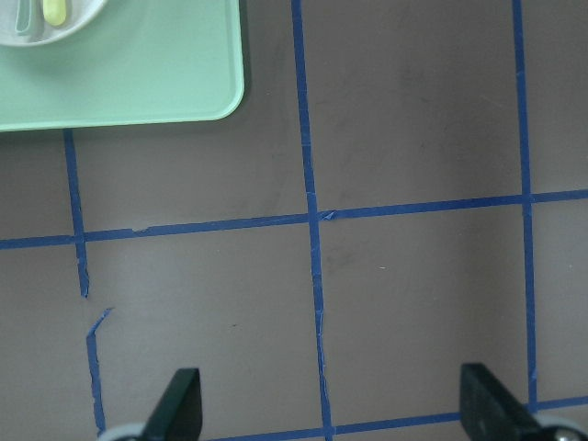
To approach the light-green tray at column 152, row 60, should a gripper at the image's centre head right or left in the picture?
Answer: Left.
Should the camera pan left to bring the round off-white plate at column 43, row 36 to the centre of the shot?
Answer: Yes.
